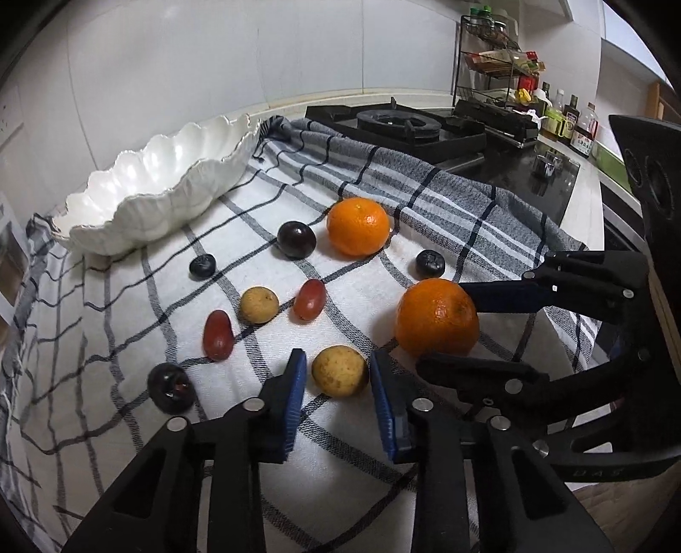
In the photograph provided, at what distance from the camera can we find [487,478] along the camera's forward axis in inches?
1.93

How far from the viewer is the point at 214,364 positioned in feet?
0.45

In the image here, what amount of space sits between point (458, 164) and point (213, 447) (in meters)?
0.36

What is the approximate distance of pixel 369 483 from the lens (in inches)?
3.74

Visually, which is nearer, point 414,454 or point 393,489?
point 414,454

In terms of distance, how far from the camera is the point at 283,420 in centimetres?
7.4

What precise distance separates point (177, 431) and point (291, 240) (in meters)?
0.14

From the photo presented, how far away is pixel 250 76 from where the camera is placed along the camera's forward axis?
1.114 ft

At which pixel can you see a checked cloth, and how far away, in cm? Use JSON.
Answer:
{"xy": [361, 293], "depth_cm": 16.9}

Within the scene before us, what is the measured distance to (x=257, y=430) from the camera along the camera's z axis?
0.233 feet

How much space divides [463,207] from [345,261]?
0.12m

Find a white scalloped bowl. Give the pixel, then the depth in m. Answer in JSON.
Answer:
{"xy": [141, 208], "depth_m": 0.150}

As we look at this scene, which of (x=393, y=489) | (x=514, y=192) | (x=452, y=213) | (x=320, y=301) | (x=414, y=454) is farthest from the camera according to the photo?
(x=514, y=192)

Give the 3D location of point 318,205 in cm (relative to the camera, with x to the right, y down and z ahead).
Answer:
(-1.7, -7.6, 23.0)

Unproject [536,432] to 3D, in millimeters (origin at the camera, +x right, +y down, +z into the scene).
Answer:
(66, 47, 57)

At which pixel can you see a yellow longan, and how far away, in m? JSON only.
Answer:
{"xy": [339, 371], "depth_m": 0.113}

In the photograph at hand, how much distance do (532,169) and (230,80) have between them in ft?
1.83

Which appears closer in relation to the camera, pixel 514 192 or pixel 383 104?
pixel 514 192

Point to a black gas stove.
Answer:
[404,128]

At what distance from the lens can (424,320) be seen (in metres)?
0.12

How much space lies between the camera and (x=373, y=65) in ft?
1.51
